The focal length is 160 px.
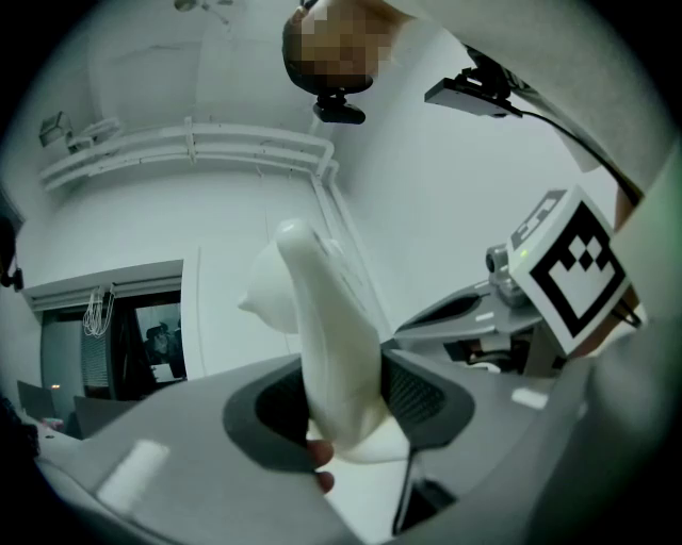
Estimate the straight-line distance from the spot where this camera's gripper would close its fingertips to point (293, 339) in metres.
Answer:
0.850

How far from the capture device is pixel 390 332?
1.056 meters

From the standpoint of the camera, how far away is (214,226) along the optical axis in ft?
2.854

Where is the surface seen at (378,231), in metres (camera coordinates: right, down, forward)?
(0.276, -0.313, 1.187)

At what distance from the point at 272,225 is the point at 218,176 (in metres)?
0.689

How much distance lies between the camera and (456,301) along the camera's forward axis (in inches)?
5.79

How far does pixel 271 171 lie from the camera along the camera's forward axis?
1.268 metres

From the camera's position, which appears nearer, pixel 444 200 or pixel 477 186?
pixel 477 186

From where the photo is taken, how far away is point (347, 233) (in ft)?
4.302

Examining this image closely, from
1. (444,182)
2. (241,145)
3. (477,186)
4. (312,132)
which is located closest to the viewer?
(477,186)

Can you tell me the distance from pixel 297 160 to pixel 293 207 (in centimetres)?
50.4

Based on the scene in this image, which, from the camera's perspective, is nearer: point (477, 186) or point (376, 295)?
point (477, 186)

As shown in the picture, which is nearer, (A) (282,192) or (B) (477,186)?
(B) (477,186)

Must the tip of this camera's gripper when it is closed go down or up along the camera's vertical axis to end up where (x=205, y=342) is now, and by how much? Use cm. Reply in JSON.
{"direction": "down", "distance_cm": 29.8}

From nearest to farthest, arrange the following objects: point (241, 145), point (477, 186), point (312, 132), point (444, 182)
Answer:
point (477, 186)
point (444, 182)
point (241, 145)
point (312, 132)

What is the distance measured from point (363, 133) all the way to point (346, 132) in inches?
12.24

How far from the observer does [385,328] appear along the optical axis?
1.080 m

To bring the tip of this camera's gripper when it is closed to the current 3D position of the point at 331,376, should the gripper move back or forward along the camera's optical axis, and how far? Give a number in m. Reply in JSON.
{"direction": "back", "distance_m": 0.028}

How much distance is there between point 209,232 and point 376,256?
46.79 inches

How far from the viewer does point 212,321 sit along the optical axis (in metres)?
0.682

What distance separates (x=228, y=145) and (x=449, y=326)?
5.267ft

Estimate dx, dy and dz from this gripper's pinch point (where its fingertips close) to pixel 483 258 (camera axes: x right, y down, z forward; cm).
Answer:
(66.7, -12.2, 51.6)

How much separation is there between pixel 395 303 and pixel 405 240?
1.495 feet

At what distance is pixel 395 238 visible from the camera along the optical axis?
1.061m

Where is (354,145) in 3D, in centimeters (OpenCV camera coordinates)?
(11.1, -119.9, 127.9)

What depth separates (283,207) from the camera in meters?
1.178

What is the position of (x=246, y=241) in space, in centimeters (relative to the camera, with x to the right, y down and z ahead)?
(-61.8, -20.3, 93.9)
